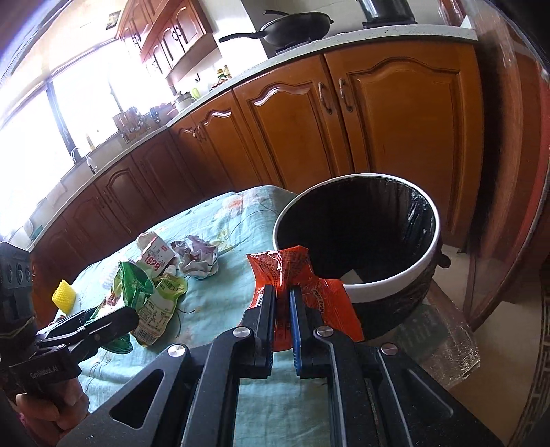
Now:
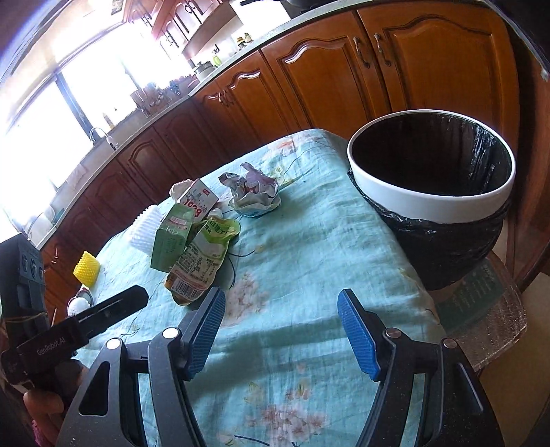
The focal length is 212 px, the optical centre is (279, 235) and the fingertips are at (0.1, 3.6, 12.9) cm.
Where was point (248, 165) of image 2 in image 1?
[192, 236]
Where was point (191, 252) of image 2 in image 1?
[148, 306]
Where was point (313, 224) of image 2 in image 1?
[237, 293]
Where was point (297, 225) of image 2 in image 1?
[227, 292]
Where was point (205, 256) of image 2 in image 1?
[159, 309]
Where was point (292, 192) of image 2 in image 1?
[229, 259]
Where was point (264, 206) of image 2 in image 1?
[204, 272]
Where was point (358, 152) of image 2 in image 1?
[290, 222]
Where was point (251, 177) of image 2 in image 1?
[196, 246]
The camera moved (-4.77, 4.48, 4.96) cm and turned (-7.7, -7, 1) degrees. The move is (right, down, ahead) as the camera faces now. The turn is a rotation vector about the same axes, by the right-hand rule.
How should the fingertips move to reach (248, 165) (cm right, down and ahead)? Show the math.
In image 1: (192, 236)
Lens distortion: too large to triangulate
Depth: about 22.3 cm
Right of the camera: about -3.5 cm
Down from the camera: about -7.8 cm
From the fingertips = (right, down, depth) - fingertips = (-3.5, -7.8, 22.3) - (0.1, 3.6, 12.9) = (-3.6, -11.4, 9.4) cm
If I closed now, would that point be between the fingertips? no
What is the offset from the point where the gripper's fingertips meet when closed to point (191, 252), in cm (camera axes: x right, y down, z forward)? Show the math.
In image 1: (148, 306)
Lens distortion: too large to triangulate
Depth: about 20.3 cm
Right of the camera: about -8.9 cm
Down from the camera: about 1.7 cm
From the fingertips = (right, down, depth) - fingertips = (-8.9, 1.7, 20.3) - (0.1, 3.6, 12.9) = (-9.0, -1.9, 7.4) cm
If I closed now, would that point be between the fingertips? no
